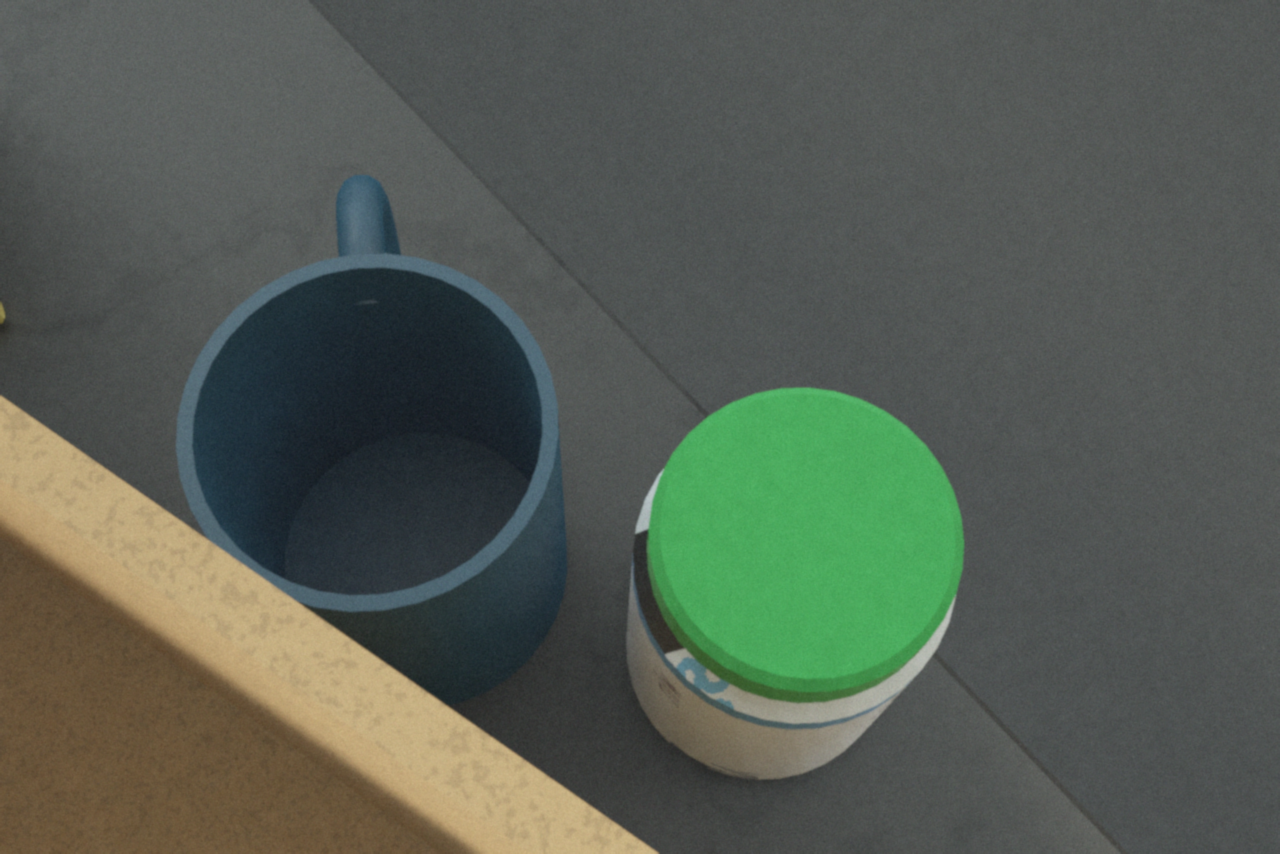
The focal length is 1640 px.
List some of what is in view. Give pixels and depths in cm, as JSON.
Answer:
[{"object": "jar", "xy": [788, 580], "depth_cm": 29.7}]

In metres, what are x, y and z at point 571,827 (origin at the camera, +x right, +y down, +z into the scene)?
(-0.007, 0.041, 0.168)

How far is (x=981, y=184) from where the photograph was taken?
1.388 m

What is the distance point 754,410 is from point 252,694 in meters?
0.106

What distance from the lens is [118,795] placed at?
37.9 cm

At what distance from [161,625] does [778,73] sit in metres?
1.234

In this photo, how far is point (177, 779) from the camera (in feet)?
1.250

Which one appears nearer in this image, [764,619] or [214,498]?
[764,619]

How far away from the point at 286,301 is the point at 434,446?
9.4 cm

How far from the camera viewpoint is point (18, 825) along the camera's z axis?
14.82 inches

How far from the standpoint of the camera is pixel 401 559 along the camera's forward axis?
39.9cm

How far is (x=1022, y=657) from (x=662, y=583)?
100.6 cm

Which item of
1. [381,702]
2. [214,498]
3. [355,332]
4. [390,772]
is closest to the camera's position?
[381,702]

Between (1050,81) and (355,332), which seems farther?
(1050,81)

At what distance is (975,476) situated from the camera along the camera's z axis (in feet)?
4.263

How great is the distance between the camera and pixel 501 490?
40.6 cm

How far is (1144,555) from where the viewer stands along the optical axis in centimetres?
128.1

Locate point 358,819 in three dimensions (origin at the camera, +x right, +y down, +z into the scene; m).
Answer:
(-0.065, 0.091, 0.379)
